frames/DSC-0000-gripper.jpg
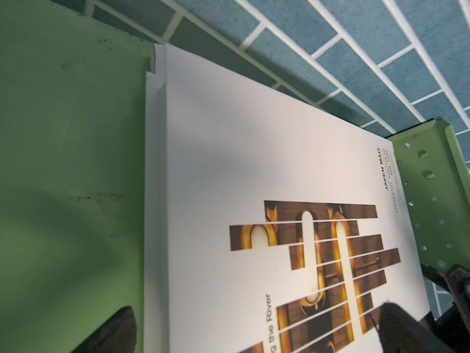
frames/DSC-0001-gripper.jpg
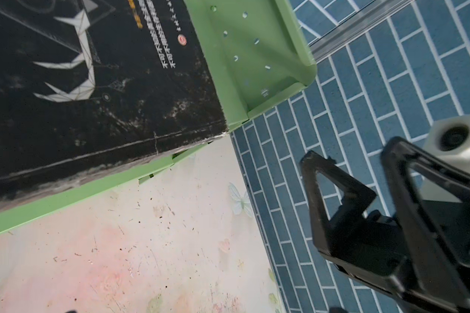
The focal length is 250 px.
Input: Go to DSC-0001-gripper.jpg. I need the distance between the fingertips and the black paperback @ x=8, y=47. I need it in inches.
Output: I'd put it at 4.6 inches.
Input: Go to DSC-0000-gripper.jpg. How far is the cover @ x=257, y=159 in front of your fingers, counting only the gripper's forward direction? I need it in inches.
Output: Roughly 2.9 inches.
